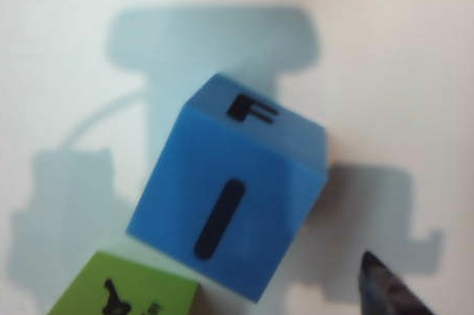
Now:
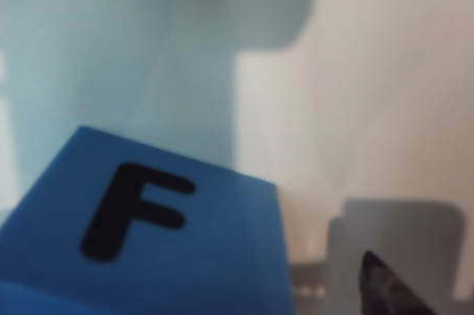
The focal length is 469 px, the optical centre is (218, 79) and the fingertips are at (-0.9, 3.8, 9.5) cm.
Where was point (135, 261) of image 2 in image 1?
[251, 126]
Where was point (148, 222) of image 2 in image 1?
[256, 117]
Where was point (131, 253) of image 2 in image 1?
[250, 124]
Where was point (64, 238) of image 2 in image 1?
[220, 108]
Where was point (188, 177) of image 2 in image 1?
[274, 109]
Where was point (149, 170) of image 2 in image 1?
[254, 100]
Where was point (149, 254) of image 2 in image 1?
[258, 126]
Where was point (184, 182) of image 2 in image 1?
[272, 110]
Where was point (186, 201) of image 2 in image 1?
[273, 116]
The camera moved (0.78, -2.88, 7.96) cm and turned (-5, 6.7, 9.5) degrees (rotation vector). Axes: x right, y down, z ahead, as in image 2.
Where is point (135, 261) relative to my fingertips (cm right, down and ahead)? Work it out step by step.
In image 1: (251, 126)
Lens distortion: small
Without the rotation = (251, 126) rotated by (5, -6.7, -9.5) degrees = (200, 83)
Disparity in y = 83 - 261 = -178 px
Pixels from centre = 83 - 79 = 4 px
Depth = (focal length * move down - pixels from centre * move ahead) / disparity = (469 * (-2.88) - 4 * 7.96) / (-178) = (-1350.72 - 31.84) / (-178) = -1382.56 / (-178) = 7.8 cm
Right of the camera = (x - centre x) * depth / focal length = (135 - 218) * 7.8 / 469 = -1.4 cm
Down from the camera = (y - centre y) * depth / focal length = (261 - 79) * 7.8 / 469 = 3.0 cm
From the fingertips = (right, down, depth) - fingertips = (-1.4, 3.0, 7.8) - (-0.9, 3.8, 9.5) = (-0.5, -0.8, -1.7) cm
Between the fingers? maybe
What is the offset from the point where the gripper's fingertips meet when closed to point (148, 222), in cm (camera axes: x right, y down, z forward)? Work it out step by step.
In image 1: (256, 117)
Lens distortion: small
Without the rotation = (256, 117) rotated by (5, -6.7, -9.5) degrees = (204, 74)
Disparity in y = 74 - 222 = -148 px
Pixels from centre = 74 - 79 = -5 px
Depth = (focal length * move down - pixels from centre * move ahead) / disparity = (469 * (-2.88) - (-5) * 7.96) / (-148) = (-1350.72 - (-39.8)) / (-148) = -1310.92 / (-148) = 8.9 cm
Right of the camera = (x - centre x) * depth / focal length = (148 - 218) * 8.9 / 469 = -1.3 cm
Down from the camera = (y - centre y) * depth / focal length = (222 - 79) * 8.9 / 469 = 2.7 cm
From the fingertips = (right, down, depth) - fingertips = (-1.3, 2.7, 8.9) - (-0.9, 3.8, 9.5) = (-0.4, -1.1, -0.6) cm
Between the fingers? maybe
